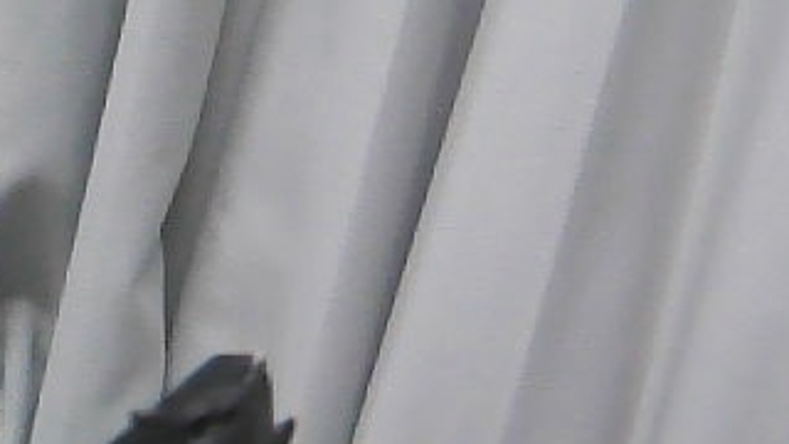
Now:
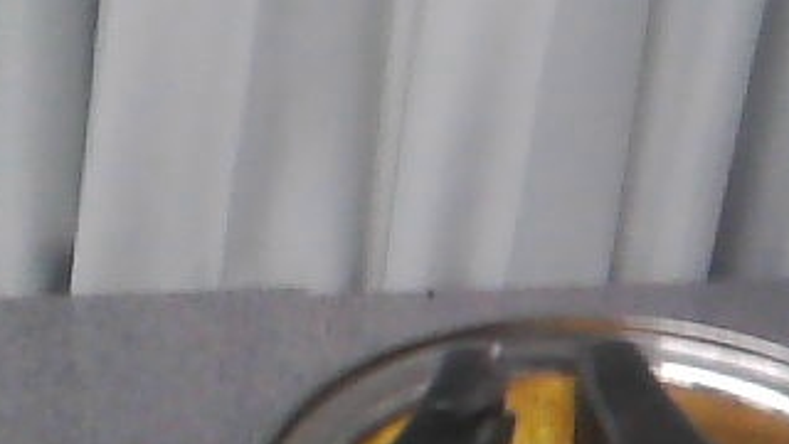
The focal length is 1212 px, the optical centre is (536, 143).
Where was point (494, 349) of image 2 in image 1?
out of view
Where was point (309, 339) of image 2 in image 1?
out of view
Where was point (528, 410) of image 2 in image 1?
out of view
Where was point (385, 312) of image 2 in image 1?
out of view
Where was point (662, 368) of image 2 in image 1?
out of view
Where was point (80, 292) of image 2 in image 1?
out of view
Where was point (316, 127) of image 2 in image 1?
out of view
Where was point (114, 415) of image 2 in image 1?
out of view
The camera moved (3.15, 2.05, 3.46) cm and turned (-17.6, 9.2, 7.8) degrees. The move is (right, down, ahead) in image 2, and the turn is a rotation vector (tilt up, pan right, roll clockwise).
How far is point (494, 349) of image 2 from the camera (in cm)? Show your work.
Match in image 1: out of view, so can't triangulate
Depth by eye ~ 41.6 cm
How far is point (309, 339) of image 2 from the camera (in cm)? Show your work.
Match in image 1: out of view, so can't triangulate
Depth by eye ~ 66.4 cm
